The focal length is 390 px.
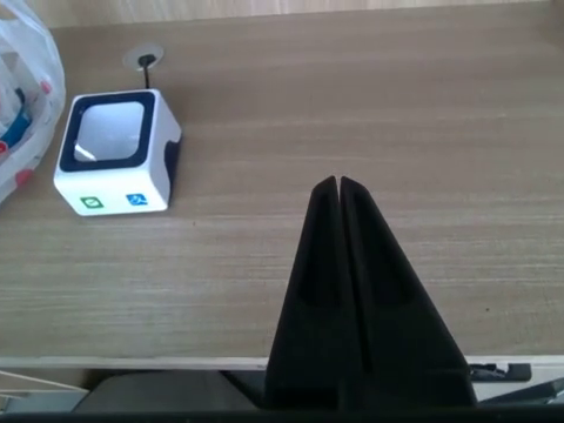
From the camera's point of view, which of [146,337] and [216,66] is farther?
[216,66]

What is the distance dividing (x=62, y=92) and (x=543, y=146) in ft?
1.847

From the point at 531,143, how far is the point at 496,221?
120 mm

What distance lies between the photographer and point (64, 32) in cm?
61.3

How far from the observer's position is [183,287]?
365mm

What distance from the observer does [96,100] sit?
0.408m

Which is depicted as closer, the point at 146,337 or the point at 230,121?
the point at 146,337

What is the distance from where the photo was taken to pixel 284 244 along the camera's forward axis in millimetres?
377

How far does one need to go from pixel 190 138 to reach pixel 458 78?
347mm

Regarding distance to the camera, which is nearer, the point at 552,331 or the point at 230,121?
the point at 552,331

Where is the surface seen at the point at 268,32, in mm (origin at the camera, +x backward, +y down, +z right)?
(-566, -265, -19)

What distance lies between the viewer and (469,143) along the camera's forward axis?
0.423 meters

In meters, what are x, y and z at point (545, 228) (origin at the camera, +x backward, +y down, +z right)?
(-0.360, 0.017, 0.259)

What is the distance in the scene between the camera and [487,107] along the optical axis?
1.473 ft

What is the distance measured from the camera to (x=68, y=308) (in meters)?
0.366

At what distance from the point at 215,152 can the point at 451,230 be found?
0.888 ft

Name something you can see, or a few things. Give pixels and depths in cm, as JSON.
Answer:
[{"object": "scanner", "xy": [116, 153], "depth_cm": 37.9}]

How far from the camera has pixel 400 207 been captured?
38.8cm
